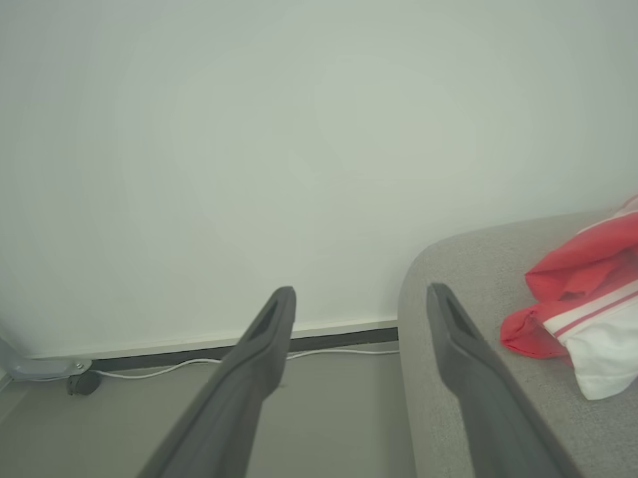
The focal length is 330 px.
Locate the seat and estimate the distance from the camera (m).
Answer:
(463, 265), 0.371 m

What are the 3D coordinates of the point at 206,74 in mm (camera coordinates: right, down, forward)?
(-161, -237, 510)

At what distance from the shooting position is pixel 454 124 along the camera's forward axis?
19.95 inches

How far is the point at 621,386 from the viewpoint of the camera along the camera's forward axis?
17.8 centimetres

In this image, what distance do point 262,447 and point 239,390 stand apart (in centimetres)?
63.5

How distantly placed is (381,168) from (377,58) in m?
0.159

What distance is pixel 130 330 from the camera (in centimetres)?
80.6

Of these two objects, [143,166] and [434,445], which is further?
[143,166]

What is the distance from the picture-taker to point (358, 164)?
555 mm

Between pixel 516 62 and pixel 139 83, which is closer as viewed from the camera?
pixel 516 62

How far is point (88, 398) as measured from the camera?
0.809 metres

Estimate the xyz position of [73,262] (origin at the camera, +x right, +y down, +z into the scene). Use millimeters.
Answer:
(-499, 50, 712)

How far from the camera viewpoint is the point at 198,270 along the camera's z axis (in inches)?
27.54

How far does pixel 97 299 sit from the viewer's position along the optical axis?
0.762 meters

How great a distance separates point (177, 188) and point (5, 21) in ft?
1.019

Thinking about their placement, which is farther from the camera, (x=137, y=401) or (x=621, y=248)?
(x=137, y=401)

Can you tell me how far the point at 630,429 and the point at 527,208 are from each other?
476 mm

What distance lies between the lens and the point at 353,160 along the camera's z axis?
0.554 meters
